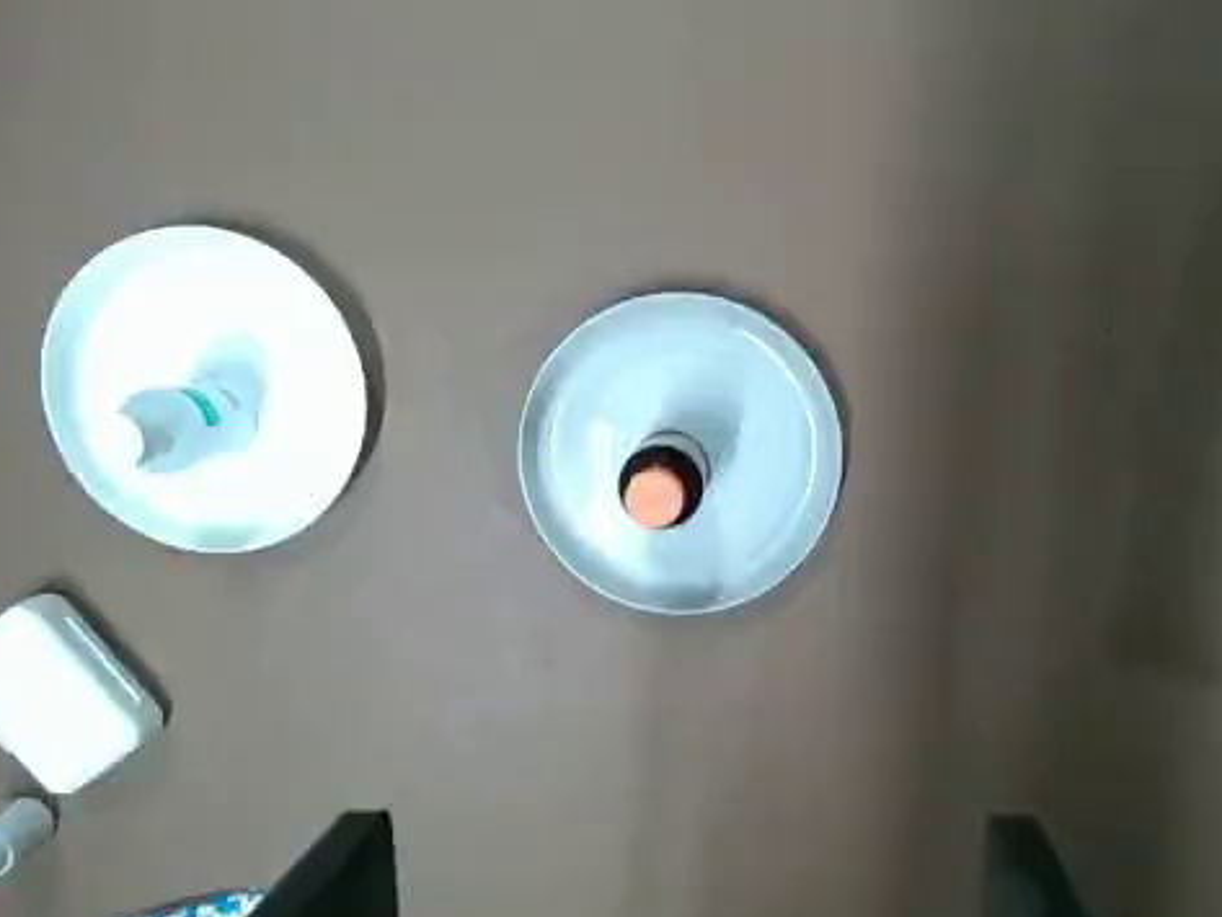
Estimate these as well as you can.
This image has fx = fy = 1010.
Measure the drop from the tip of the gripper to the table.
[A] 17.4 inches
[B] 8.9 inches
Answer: [A]
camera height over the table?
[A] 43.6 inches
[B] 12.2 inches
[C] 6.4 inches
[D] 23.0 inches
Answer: [D]
